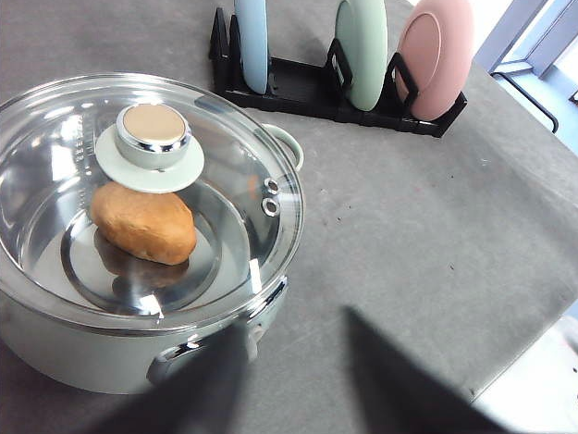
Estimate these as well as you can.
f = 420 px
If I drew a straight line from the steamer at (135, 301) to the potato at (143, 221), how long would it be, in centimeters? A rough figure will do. That's roughly 8 centimeters.
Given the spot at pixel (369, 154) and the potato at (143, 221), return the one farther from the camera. The spot at pixel (369, 154), by depth.
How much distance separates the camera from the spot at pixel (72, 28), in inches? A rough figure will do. I'd estimate 25 inches.
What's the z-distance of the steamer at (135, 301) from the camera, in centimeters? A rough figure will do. It's about 38 centimeters away.
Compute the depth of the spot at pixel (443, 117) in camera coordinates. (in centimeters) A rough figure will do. 71 centimeters from the camera.
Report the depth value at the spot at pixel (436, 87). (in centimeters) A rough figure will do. Around 63 centimeters.
